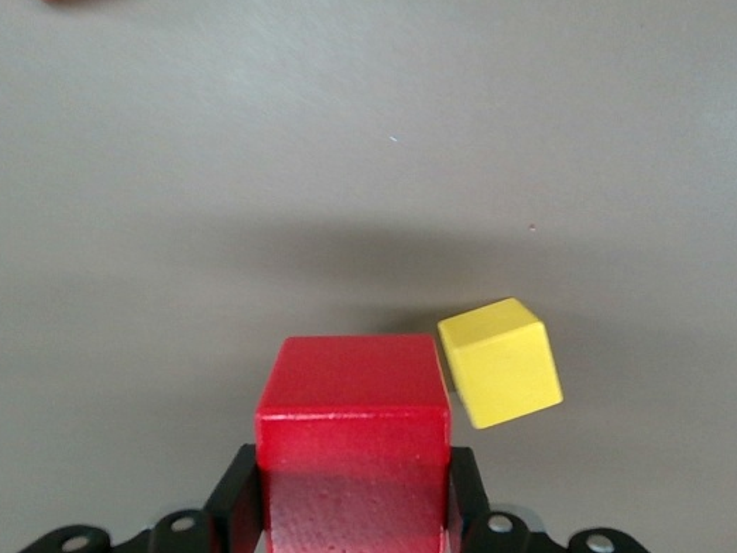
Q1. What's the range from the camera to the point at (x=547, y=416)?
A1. 14 inches.

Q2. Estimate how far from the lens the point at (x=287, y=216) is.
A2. 12 inches.

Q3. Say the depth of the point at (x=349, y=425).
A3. 6 inches.

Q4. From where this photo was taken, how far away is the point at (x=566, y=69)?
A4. 12 inches.

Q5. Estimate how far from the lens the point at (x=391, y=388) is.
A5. 6 inches.

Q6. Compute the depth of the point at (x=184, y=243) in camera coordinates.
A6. 12 inches.

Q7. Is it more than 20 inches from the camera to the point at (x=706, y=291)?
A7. No.

